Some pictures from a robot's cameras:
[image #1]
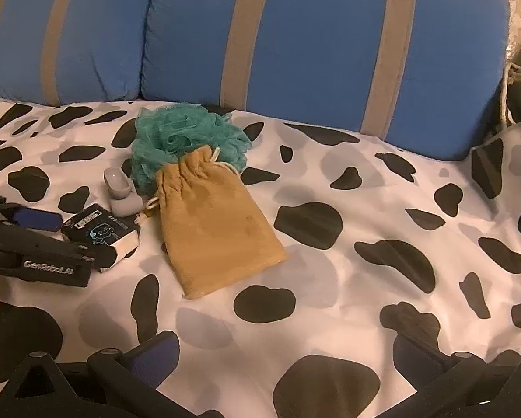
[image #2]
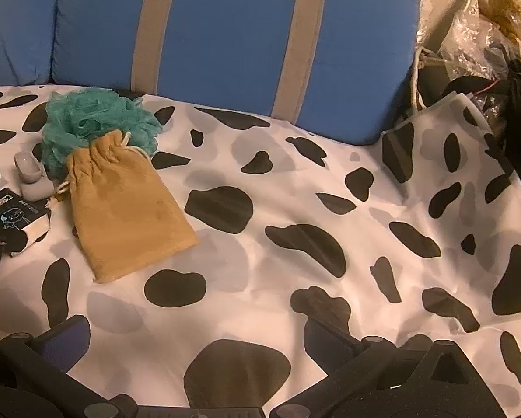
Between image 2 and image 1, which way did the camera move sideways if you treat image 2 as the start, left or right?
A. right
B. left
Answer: B
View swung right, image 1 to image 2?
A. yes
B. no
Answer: A
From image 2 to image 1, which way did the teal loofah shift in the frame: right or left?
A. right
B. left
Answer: A
